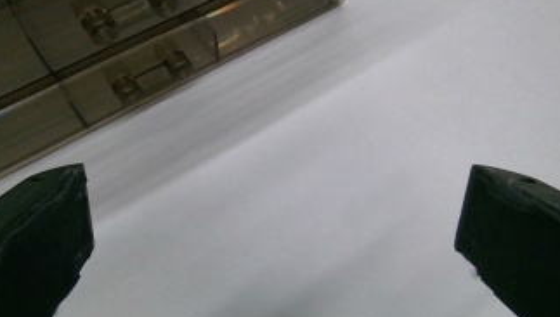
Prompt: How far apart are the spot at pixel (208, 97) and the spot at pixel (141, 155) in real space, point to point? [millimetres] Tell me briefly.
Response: Looks like 43mm.

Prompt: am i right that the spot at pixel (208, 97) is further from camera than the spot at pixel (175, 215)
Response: Yes.

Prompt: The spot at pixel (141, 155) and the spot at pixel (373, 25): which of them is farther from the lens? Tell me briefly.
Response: That would be the spot at pixel (373, 25).

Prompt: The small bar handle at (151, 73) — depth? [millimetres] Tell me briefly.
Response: It's about 166mm away.

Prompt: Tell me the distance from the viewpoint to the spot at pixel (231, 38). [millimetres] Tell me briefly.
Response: Estimated at 184mm.

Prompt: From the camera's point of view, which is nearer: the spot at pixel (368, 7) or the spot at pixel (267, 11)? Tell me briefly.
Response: Going with the spot at pixel (267, 11).

